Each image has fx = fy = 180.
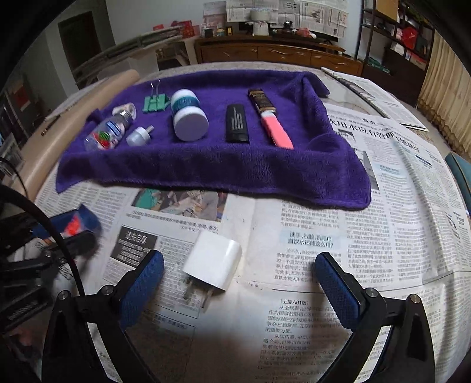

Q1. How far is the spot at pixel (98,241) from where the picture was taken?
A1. About 12.8 centimetres

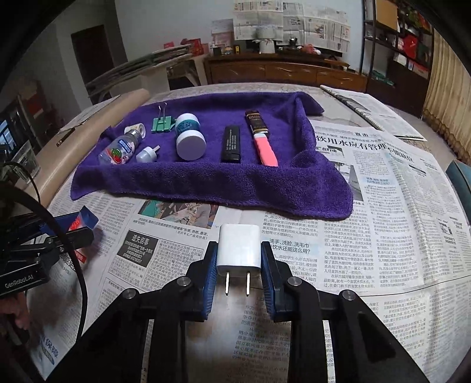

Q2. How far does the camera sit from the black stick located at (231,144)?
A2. About 20.9 centimetres

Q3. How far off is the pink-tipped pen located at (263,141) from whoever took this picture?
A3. About 20.6 centimetres

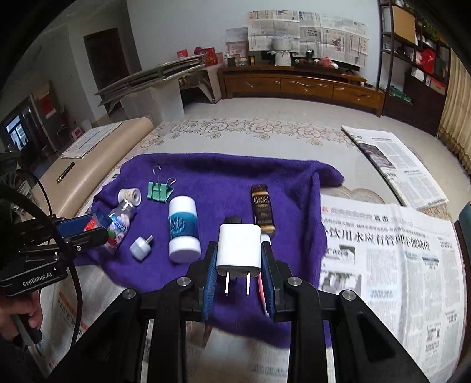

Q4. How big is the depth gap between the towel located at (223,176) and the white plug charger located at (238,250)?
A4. About 17.9 centimetres

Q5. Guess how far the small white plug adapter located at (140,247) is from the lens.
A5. About 19.2 centimetres

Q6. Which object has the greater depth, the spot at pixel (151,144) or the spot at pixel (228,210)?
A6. The spot at pixel (151,144)

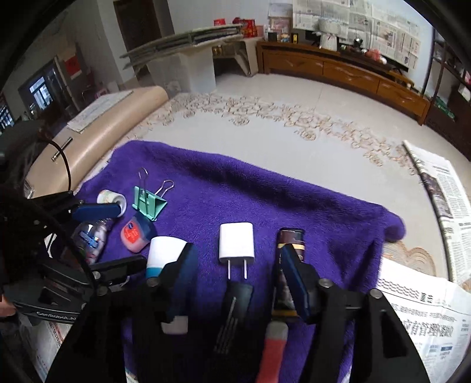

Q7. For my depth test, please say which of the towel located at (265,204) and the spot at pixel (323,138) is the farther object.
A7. The spot at pixel (323,138)

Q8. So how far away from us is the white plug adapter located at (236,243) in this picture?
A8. About 13.3 centimetres

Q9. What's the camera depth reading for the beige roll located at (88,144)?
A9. About 26.2 centimetres

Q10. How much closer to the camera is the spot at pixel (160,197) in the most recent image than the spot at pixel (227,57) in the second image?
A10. 132.0 centimetres

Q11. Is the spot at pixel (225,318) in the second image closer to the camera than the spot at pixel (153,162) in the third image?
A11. Yep

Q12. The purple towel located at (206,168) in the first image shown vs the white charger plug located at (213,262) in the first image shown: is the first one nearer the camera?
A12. Nope

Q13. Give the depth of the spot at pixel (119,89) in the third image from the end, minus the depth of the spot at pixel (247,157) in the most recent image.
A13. 85.6 centimetres

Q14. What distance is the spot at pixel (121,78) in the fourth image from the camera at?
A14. About 219.0 centimetres

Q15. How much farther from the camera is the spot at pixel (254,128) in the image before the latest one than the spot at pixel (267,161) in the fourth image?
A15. 17.6 centimetres

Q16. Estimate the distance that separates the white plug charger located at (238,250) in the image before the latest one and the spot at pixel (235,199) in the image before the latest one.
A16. About 15.0 centimetres

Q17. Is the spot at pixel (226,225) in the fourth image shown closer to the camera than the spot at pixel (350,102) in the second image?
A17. Yep

